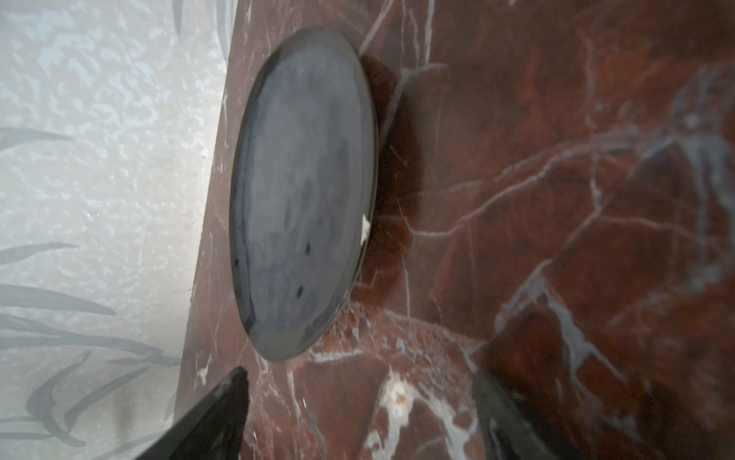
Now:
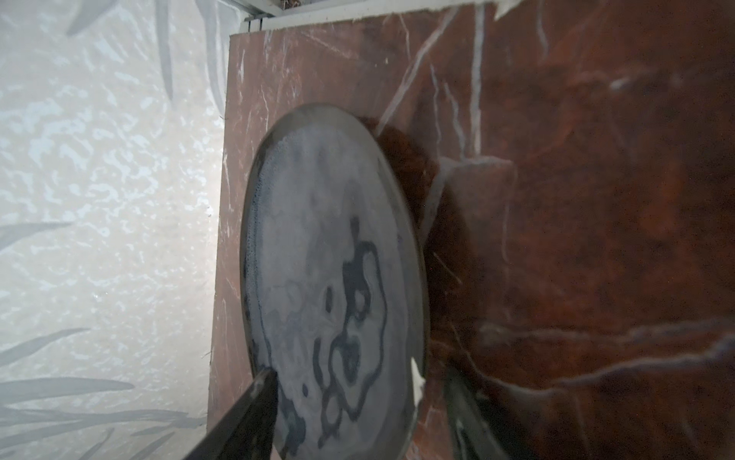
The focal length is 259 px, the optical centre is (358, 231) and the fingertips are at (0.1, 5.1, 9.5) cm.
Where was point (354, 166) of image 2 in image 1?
[337, 78]
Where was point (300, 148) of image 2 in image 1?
[295, 71]
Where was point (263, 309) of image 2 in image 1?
[248, 223]
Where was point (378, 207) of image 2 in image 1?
[351, 108]
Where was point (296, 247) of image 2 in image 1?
[282, 160]
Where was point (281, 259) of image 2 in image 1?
[268, 174]
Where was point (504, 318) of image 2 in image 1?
[432, 183]
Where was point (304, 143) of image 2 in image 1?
[298, 66]
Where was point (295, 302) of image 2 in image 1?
[278, 209]
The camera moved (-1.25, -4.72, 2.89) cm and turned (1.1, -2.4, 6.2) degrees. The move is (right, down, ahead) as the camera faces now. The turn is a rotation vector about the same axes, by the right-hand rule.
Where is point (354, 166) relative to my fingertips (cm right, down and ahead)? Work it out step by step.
In image 1: (337, 78)
Lens distortion: small, but non-square pixels can throw off triangulation
Estimated depth: about 11.1 cm
Right of the camera: about -0.2 cm
Down from the camera: about -2.6 cm
From the fingertips = (right, down, depth) - fingertips = (-0.2, -2.6, 11.1) - (0.1, 5.1, 9.5) = (-0.3, -7.7, 1.6) cm
Is that point where the fingertips would close? no
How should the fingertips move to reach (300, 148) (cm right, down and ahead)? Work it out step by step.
In image 1: (295, 71)
Lens distortion: small, but non-square pixels can throw off triangulation
Estimated depth: about 14.0 cm
Right of the camera: about -3.1 cm
Down from the camera: about -4.2 cm
From the fingertips = (right, down, depth) - fingertips = (-3.1, -4.2, 14.0) - (0.1, 5.1, 9.5) = (-3.2, -9.3, 4.5) cm
Is that point where the fingertips would close? no
